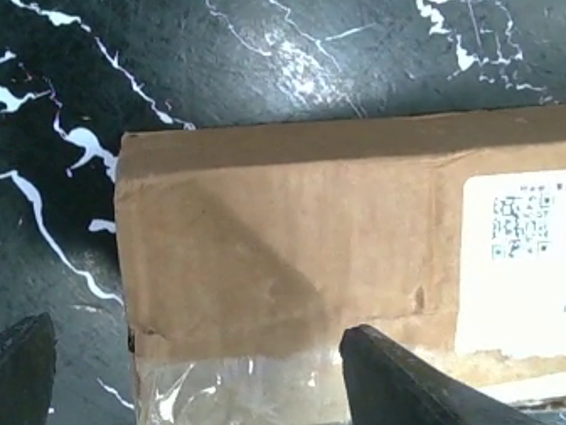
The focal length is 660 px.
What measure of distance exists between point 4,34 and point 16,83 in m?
0.01

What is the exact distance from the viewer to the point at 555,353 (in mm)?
178

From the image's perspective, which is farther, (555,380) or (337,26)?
(337,26)

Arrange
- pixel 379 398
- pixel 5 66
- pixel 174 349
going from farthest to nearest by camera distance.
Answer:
pixel 5 66
pixel 174 349
pixel 379 398

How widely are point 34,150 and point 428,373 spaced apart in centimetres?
15.1

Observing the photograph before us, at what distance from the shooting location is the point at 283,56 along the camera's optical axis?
22.0cm

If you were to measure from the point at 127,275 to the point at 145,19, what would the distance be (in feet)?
0.31

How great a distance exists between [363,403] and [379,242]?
0.139ft

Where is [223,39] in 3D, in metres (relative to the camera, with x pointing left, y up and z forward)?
(0.020, 0.056, 0.215)

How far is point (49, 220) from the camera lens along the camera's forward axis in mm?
216

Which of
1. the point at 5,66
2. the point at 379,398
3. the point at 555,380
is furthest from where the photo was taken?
the point at 5,66

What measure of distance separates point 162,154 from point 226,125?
0.05 metres

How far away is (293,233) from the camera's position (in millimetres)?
158

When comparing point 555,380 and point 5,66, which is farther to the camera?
point 5,66

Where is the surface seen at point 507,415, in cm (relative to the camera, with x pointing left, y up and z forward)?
(-3.2, -2.9, 9.5)

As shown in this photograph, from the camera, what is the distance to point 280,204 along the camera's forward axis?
15.6cm

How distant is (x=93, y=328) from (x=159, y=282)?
0.287ft

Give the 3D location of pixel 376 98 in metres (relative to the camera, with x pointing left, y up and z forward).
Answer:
(-0.031, 0.038, 0.230)

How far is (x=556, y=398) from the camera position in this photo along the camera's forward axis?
0.18m

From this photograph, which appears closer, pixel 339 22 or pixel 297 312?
pixel 297 312

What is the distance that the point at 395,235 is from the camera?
0.16 meters

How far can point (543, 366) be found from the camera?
178 mm

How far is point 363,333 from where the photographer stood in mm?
137
